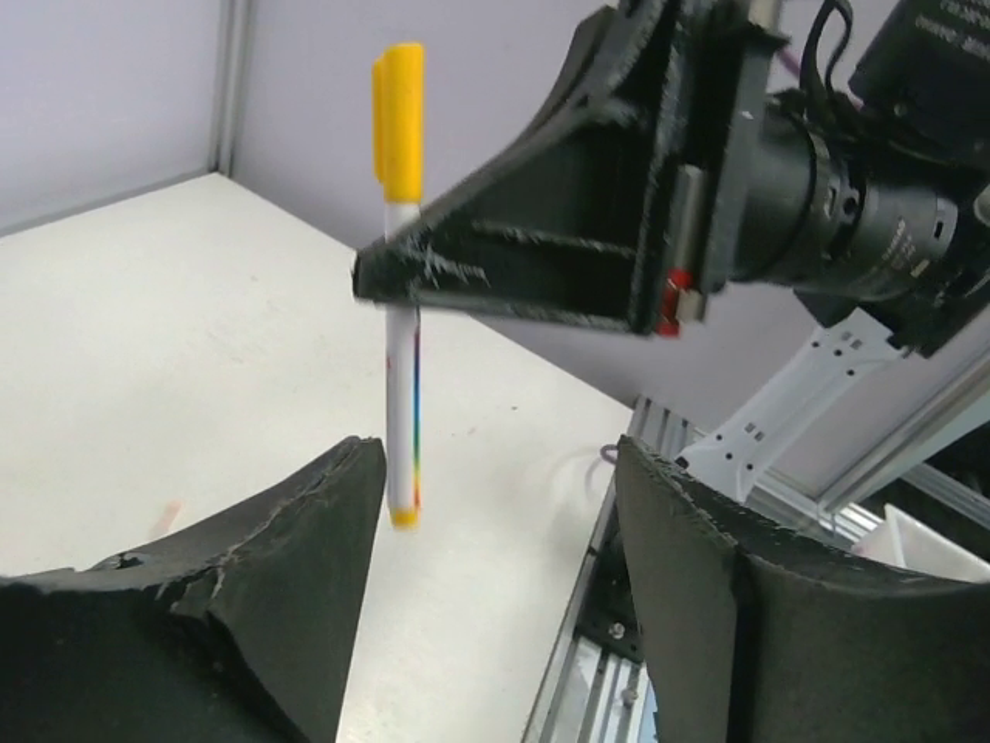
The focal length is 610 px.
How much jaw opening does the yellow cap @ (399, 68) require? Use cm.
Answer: 1.4 centimetres
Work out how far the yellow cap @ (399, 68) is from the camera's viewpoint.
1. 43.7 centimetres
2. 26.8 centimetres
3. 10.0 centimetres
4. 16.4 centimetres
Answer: 4
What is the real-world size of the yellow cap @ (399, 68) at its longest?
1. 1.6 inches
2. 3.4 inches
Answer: 1
